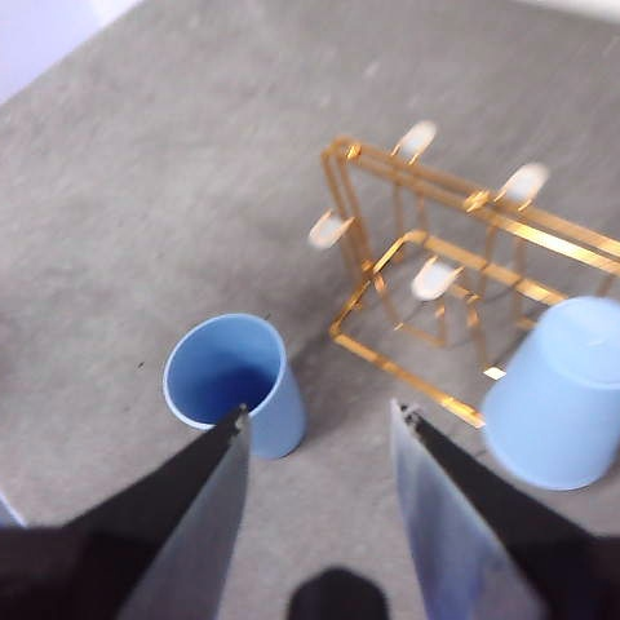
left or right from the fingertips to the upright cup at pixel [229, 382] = Left.
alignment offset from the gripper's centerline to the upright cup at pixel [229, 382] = 3.0 in left; 5.6 in down.
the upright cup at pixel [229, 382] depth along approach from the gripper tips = 10.9 in.
